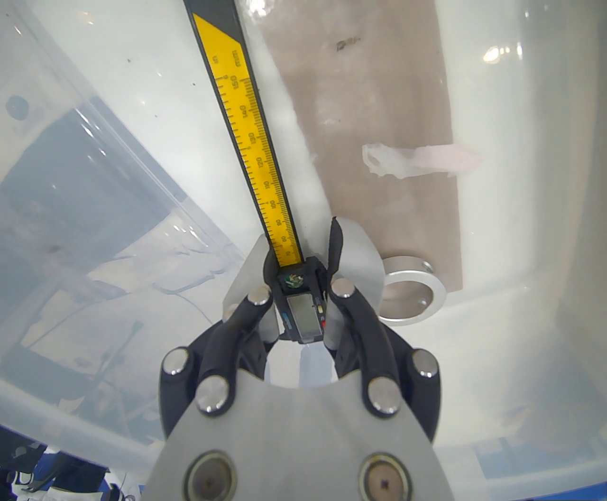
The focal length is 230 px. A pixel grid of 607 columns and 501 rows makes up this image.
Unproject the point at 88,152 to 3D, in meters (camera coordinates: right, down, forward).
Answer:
(-0.103, -0.043, 0.102)

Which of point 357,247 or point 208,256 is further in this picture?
point 208,256

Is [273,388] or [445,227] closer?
[273,388]

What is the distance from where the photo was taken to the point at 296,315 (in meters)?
0.132

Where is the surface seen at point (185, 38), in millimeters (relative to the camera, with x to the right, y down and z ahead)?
(-43, -73, 77)

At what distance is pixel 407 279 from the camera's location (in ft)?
0.413

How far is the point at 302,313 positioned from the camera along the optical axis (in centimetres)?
13.1

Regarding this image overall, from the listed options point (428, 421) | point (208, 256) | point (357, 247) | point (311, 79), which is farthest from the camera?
point (208, 256)

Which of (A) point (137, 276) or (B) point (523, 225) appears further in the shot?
(A) point (137, 276)

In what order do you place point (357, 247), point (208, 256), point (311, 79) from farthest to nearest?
1. point (208, 256)
2. point (357, 247)
3. point (311, 79)

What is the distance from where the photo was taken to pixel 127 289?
0.160 metres

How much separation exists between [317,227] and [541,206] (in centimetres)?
11.3

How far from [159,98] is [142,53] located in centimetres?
1.6

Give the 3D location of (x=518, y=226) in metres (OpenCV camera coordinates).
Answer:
(0.114, -0.008, 0.115)

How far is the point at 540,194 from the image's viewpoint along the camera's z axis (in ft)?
0.339

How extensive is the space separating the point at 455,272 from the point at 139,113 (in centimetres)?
18.2

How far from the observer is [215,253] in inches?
5.36

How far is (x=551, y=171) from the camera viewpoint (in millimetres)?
96

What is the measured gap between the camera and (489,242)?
12.1cm

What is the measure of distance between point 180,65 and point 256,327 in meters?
0.102

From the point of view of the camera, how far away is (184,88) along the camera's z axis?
0.086 metres

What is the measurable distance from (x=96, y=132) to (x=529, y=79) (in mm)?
181

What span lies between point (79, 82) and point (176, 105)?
0.043 meters
